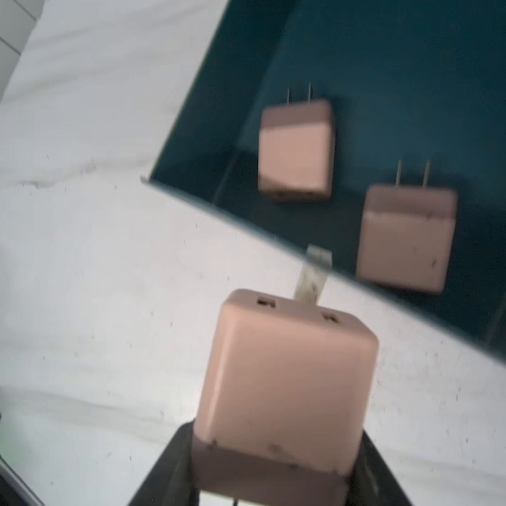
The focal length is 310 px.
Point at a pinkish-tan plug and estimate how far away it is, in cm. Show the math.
Pixel: (292, 360)
Edges: (203, 385), (363, 422)
Size in the image = sqrt((363 - 203)^2 + (422 - 385)^2) = 164 px
Actual size: about 4.2 cm
Distance from the camera = focal length * actual size / size in the image = 310 * 4.2 / 164 = 7.9 cm
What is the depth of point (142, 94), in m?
0.340
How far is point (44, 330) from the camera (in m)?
0.330
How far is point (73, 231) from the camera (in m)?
0.340
